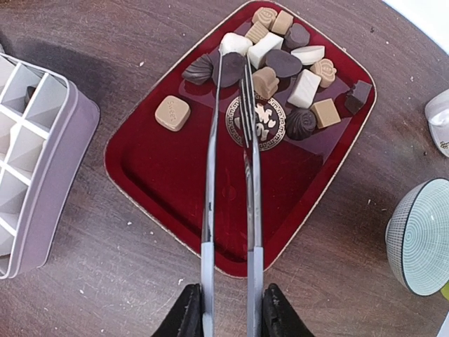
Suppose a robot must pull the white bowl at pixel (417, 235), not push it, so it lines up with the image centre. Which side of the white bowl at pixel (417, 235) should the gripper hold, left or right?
left
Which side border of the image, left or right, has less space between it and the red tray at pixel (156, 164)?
left
